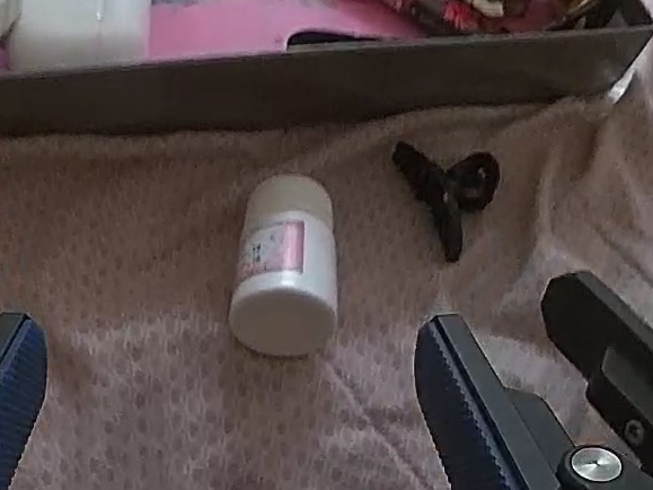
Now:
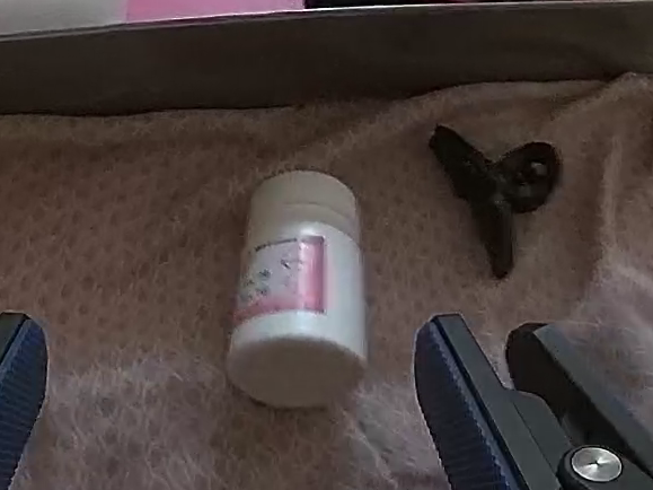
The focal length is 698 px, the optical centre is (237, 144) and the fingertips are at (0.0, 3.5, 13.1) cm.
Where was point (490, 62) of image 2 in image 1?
[443, 90]
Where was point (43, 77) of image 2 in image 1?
[85, 103]
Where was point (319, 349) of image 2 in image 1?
[302, 300]
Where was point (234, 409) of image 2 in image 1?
[235, 356]
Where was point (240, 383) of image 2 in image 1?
[240, 335]
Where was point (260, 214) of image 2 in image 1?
[254, 210]
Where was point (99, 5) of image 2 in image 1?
[126, 48]
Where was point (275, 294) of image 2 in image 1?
[266, 260]
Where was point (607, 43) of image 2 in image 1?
[546, 71]
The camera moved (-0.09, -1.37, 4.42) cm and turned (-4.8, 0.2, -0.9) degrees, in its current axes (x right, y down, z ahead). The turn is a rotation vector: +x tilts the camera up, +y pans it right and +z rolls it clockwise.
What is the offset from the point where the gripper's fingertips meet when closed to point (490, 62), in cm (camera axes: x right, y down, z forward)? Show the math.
Same point in image 1: (443, 90)
Lens distortion: too large to triangulate
Depth ~ 17.5 cm
Right of the camera ~ 6.7 cm
Down from the camera ~ -2.1 cm
From the fingertips = (right, down, depth) - fingertips = (6.7, -2.1, 17.5) - (0.0, 3.5, 13.1) = (6.7, -5.6, 4.4) cm
Between the fingers? no
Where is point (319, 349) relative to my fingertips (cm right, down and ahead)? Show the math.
Same point in image 1: (302, 300)
Lens distortion: small
Without the rotation = (302, 300) rotated by (4.8, -0.2, 0.9) degrees = (297, 241)
Parallax in y = 241 - 349 = -108 px
Pixels from centre = 241 - 144 = 97 px
Depth = (focal length * move down - pixels from centre * move ahead) / parallax = (698 * (-1.37) - 97 * 4.42) / (-108) = (-956.26 - 428.74) / (-108) = -1385 / (-108) = 12.8 cm
Right of the camera ~ 1.6 cm
Down from the camera ~ 3.9 cm
From the fingertips = (right, down, depth) - fingertips = (1.6, 3.9, 12.8) - (0.0, 3.5, 13.1) = (1.6, 0.4, -0.3) cm
Between the fingers? yes
